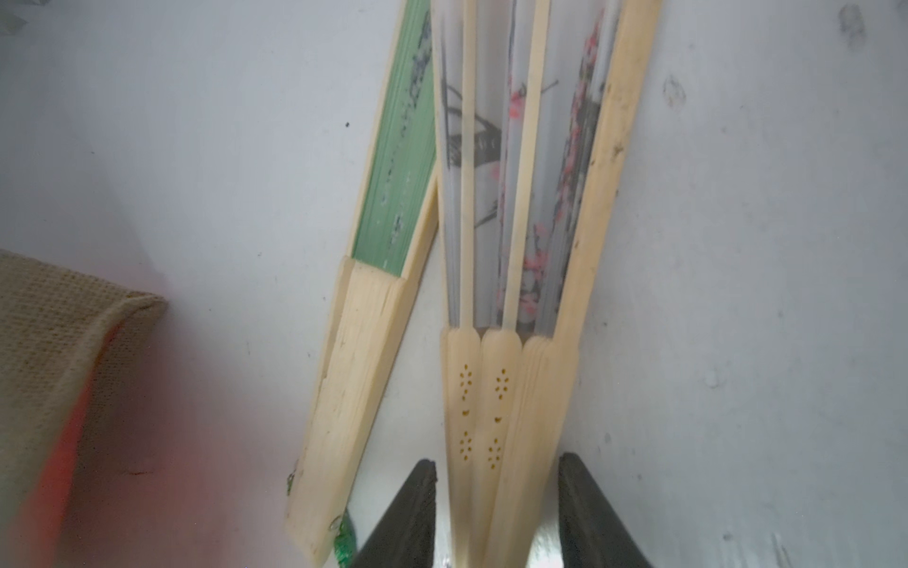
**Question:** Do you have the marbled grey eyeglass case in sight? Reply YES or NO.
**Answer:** NO

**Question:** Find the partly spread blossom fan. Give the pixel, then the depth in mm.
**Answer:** (511, 221), 88 millimetres

